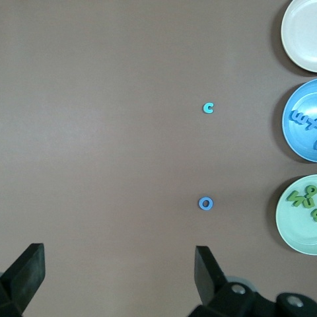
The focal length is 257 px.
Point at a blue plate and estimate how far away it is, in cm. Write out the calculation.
Location: (296, 142)
Endpoints: (313, 79), (313, 161)
Apparent size = 161 - 79 = 82 px
Physical size ≈ 19.2 cm
Distance = focal length · physical size / apparent size = 257 · 19.2 / 82 = 60.2 cm
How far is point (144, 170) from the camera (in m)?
0.64
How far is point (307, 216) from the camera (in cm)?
63.0
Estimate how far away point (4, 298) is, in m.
0.10
